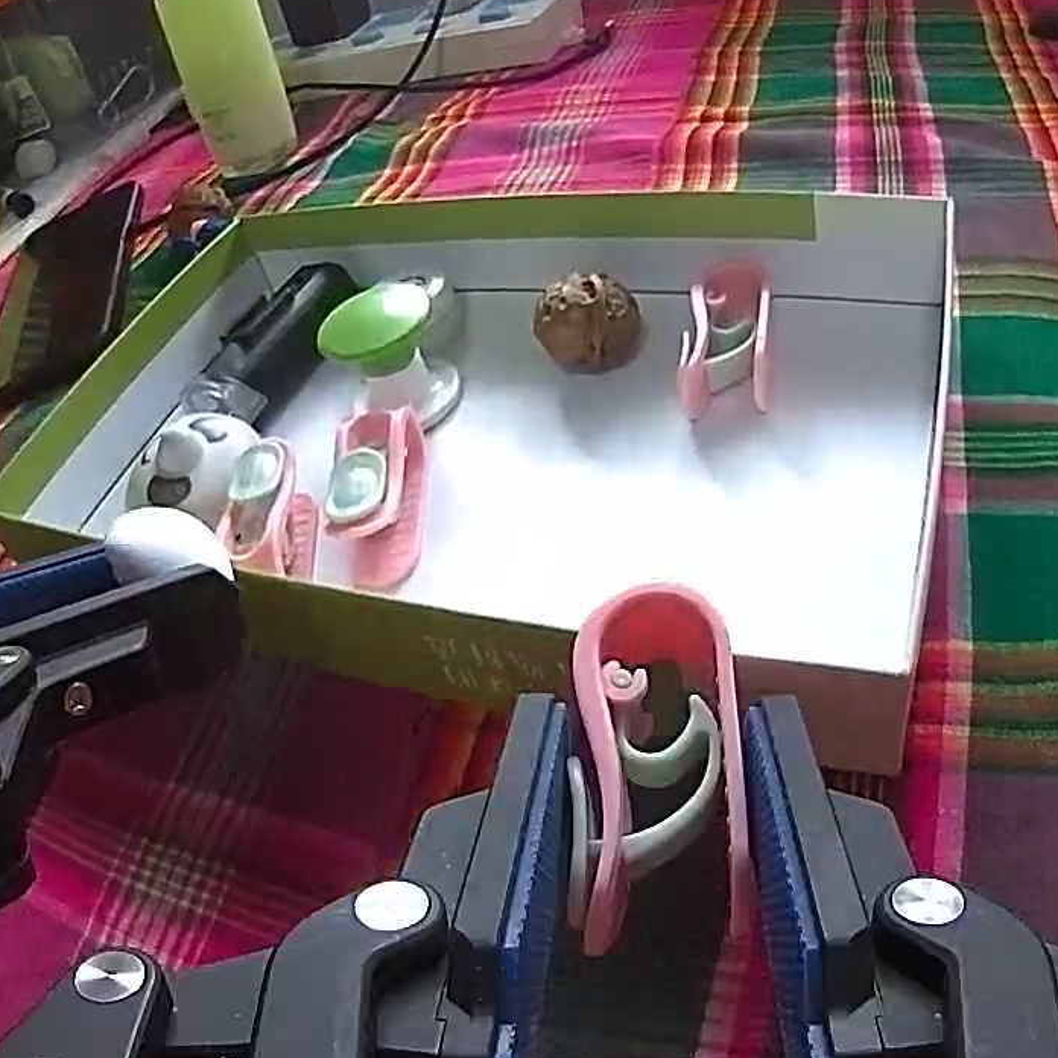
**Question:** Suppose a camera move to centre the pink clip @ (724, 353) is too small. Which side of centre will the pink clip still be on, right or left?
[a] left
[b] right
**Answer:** [b] right

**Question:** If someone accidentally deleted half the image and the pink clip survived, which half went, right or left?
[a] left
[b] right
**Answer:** [a] left

